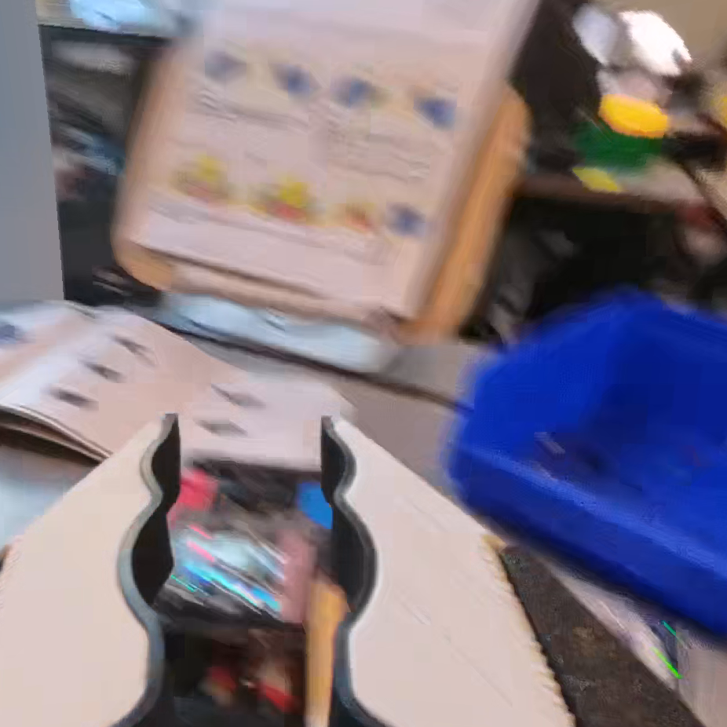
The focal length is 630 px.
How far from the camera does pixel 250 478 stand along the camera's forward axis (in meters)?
0.363

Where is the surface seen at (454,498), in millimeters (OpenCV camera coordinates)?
(62, 103, 470)

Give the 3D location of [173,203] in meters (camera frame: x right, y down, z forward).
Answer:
(-0.190, -0.147, 0.631)

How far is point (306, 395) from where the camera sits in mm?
575

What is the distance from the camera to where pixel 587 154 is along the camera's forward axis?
202.4 centimetres

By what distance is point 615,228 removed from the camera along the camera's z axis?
2.036 meters

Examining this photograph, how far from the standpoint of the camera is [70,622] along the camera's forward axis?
0.234ft

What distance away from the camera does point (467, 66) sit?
2.067 ft

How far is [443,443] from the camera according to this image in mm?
542

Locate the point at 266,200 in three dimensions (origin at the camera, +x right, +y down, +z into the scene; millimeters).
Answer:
(-98, -143, 623)

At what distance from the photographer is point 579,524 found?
1.306ft

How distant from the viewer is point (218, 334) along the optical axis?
683 mm
